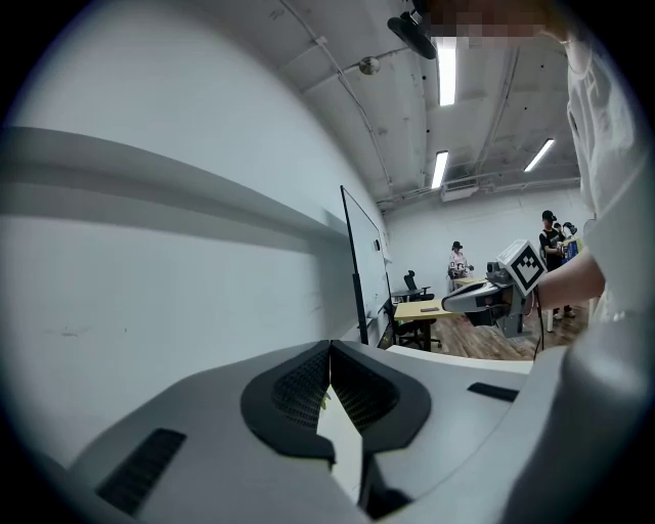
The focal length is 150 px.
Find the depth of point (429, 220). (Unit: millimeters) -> 4283 millimeters
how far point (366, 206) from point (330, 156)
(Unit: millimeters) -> 1514 millimeters
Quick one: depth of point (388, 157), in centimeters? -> 276.1 centimeters
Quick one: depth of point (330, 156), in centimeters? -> 149.9 centimeters
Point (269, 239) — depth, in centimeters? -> 76.9 centimeters
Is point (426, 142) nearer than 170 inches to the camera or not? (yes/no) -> yes
